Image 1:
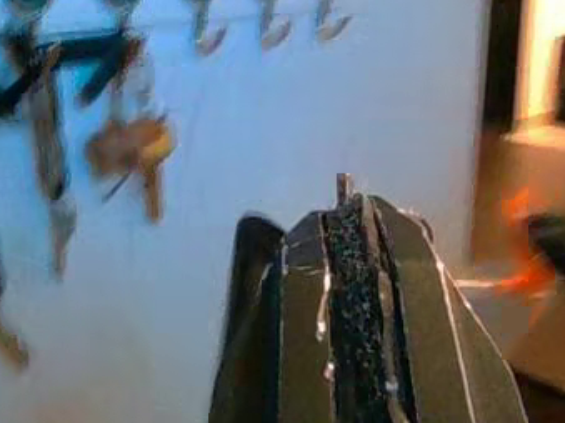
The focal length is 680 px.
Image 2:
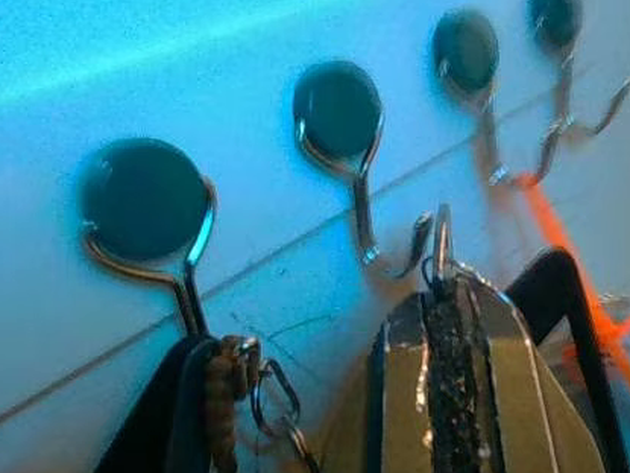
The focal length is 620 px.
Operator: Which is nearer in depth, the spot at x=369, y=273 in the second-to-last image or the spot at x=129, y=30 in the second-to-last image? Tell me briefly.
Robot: Pretty sure it's the spot at x=369, y=273 in the second-to-last image.
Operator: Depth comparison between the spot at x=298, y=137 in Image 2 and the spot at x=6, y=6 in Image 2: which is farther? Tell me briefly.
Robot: My answer is the spot at x=298, y=137 in Image 2.
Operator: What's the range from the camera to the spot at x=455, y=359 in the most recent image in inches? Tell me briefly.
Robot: Around 3.3 inches.
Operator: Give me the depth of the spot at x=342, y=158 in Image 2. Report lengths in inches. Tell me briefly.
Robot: Depth: 5.4 inches.
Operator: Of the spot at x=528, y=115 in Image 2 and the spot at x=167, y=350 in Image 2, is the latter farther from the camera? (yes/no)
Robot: no
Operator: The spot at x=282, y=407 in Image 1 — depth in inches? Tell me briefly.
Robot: It's about 2.7 inches away.
